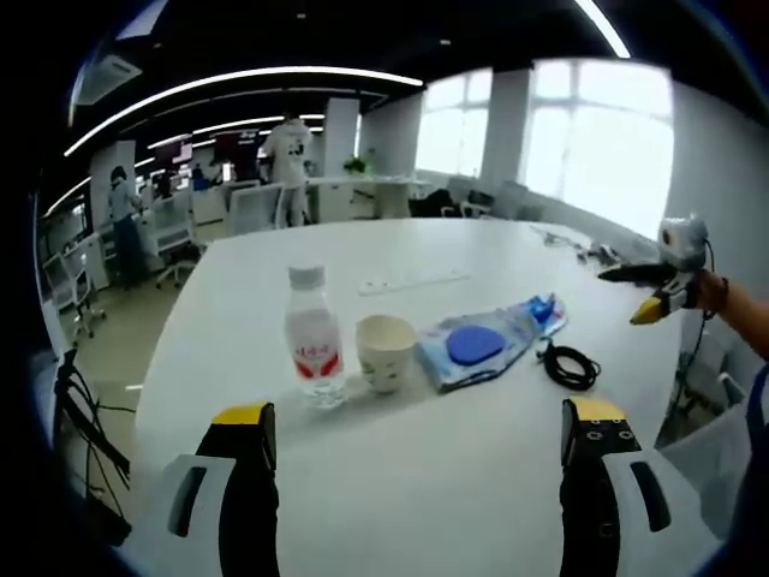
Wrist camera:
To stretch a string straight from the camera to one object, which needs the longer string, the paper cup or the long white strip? the long white strip
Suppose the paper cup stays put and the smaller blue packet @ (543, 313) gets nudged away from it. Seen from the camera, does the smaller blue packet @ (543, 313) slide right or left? right
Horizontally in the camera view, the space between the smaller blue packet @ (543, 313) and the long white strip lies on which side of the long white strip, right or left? right
